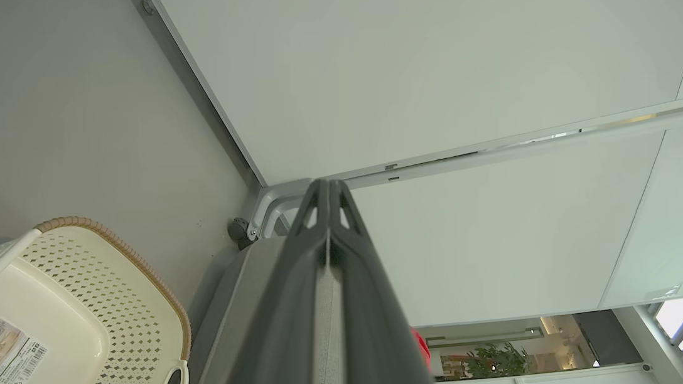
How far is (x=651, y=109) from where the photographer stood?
0.776 m

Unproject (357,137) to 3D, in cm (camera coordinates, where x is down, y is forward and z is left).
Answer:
(-15.2, 85.8, -4.5)

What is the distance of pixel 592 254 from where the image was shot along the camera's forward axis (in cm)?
116.9

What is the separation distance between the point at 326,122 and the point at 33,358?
28.17 inches

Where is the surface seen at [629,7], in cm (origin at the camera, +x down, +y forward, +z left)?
(-37.9, 61.8, -59.4)

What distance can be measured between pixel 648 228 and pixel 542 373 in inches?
134.05

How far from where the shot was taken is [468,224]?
3.543 ft

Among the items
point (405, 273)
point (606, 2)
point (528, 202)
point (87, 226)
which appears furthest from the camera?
point (405, 273)

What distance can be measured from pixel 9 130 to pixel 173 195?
324mm

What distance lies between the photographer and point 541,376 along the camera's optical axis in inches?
141.31

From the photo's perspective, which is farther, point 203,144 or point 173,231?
point 203,144

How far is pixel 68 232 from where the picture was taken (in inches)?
13.18

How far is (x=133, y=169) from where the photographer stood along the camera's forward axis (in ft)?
1.917

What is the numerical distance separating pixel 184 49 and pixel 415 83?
568 mm

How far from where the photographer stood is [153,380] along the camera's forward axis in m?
0.431

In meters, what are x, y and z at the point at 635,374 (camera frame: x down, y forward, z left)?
(1.899, 3.308, -3.057)

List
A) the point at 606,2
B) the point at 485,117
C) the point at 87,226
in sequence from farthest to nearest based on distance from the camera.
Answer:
the point at 485,117 → the point at 606,2 → the point at 87,226

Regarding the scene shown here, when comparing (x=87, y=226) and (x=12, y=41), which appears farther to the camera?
(x=12, y=41)

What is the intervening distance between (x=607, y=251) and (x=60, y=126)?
5.306 ft

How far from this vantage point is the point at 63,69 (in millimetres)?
472

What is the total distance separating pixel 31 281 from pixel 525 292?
1547 millimetres

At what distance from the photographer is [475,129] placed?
831 millimetres

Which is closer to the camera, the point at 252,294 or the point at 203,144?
the point at 252,294
